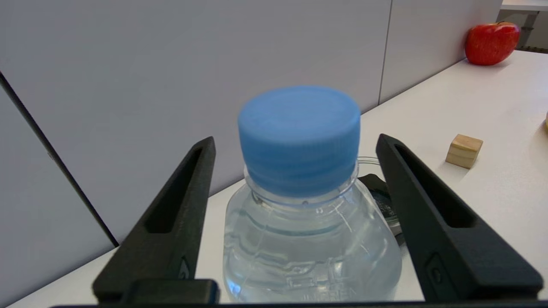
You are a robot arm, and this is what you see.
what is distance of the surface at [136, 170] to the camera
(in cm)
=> Around 24.4 centimeters.
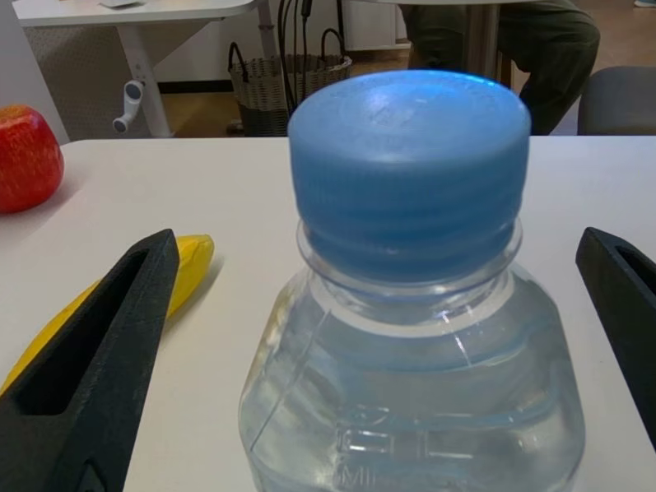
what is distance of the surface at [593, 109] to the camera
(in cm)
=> Around 117.4 centimeters.
